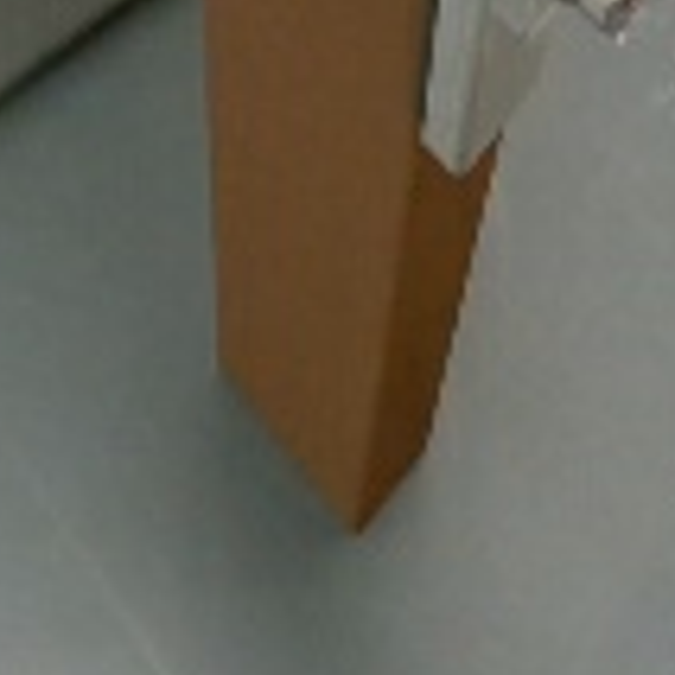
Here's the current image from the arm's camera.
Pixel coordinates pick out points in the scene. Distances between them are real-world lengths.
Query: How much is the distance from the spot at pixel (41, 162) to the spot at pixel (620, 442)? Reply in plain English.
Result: My estimate is 164 millimeters.
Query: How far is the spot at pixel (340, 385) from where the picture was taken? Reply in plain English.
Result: 201 millimeters or so.
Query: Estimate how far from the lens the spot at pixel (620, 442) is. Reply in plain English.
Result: About 255 millimeters from the camera.
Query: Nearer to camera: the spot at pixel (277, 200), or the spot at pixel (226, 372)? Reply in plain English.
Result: That would be the spot at pixel (277, 200).
